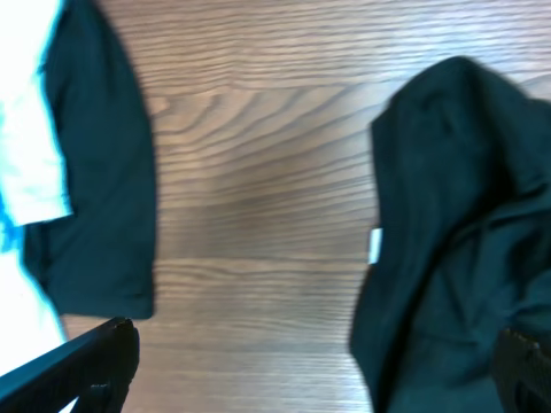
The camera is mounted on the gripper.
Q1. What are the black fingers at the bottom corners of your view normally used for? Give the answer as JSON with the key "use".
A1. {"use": "gripping and picking up objects"}

Q2. Horizontally speaking, is the spot at (524, 230) right of the tool tip?
A2. yes

Q3. How far should the end effector advance along its axis to be level with the spot at (524, 230)?
A3. ~5.6 in

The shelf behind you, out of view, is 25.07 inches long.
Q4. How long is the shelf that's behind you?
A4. 25.07 inches

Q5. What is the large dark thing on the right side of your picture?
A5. It is a crumpled piece of dark fabric, possibly a garment.

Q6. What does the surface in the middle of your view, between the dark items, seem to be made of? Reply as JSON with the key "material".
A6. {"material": "wood"}

